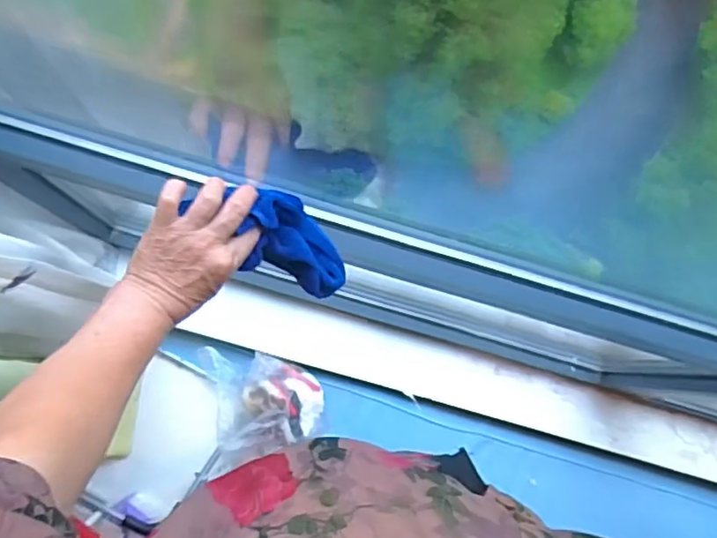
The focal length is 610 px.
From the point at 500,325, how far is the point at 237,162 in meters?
0.81

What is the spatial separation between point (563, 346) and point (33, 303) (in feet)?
3.08

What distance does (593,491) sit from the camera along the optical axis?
4.032ft

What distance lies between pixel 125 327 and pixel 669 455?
1129 mm

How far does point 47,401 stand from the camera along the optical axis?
37.8 cm

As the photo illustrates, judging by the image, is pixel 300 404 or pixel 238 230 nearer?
pixel 238 230

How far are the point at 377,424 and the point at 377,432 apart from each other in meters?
0.01

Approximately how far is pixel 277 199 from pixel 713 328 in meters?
0.48

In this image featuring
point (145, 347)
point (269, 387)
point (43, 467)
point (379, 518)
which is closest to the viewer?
point (379, 518)

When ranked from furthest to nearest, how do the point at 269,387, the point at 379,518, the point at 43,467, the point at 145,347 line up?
1. the point at 269,387
2. the point at 145,347
3. the point at 43,467
4. the point at 379,518

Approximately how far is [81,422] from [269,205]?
24.0cm

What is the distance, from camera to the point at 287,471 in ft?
1.05

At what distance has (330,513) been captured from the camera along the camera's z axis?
0.28m

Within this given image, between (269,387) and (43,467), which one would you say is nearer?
(43,467)

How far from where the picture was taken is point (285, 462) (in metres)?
0.33

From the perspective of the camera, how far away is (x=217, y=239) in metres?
0.51

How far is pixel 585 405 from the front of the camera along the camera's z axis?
3.907 ft

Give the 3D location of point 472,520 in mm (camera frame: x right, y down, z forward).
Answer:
(55, 123, 298)

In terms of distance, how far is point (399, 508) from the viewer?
0.958ft

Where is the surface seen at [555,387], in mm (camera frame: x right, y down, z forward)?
(383, 231, 1193)

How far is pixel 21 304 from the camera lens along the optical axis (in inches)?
23.14

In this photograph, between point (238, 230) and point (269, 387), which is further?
point (269, 387)

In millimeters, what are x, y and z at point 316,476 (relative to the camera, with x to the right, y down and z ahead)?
(-22, 107, 315)
